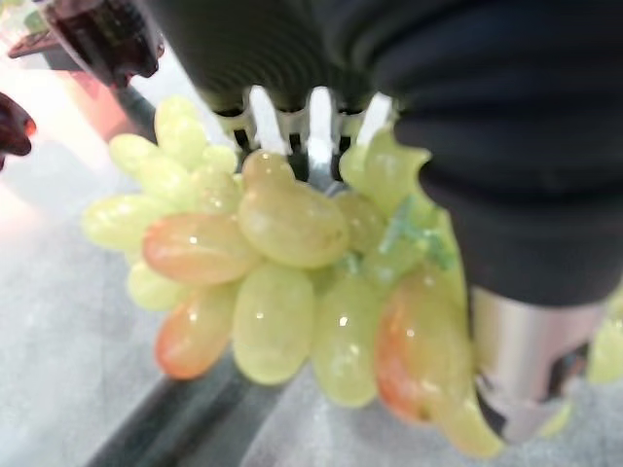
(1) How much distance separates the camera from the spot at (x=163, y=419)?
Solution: 13 centimeters
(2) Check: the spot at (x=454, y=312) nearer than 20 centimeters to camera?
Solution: yep
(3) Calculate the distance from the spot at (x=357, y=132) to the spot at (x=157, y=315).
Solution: 14 centimeters
